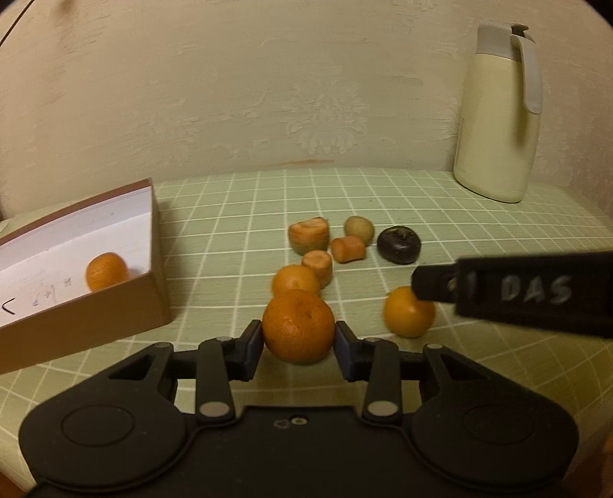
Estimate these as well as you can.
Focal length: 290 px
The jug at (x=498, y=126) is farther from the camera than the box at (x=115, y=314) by 5.1 inches.
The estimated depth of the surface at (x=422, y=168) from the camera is 18.1 inches.
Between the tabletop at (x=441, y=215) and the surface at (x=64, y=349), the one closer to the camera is the surface at (x=64, y=349).
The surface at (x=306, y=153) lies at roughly 17.3 inches from the camera.
